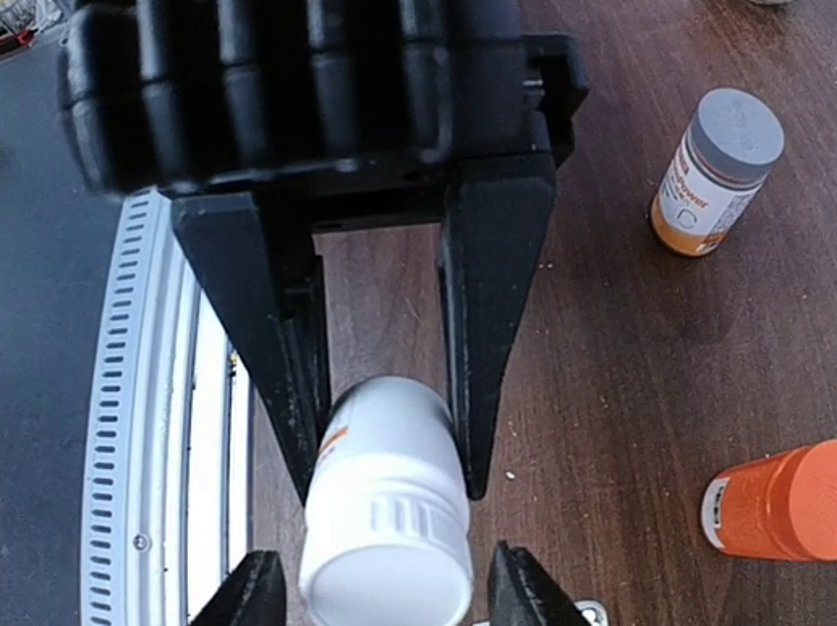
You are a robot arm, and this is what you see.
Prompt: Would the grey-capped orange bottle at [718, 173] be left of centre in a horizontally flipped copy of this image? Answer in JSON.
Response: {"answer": "yes"}

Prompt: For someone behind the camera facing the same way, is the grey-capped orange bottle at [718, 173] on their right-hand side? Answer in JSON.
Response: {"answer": "yes"}

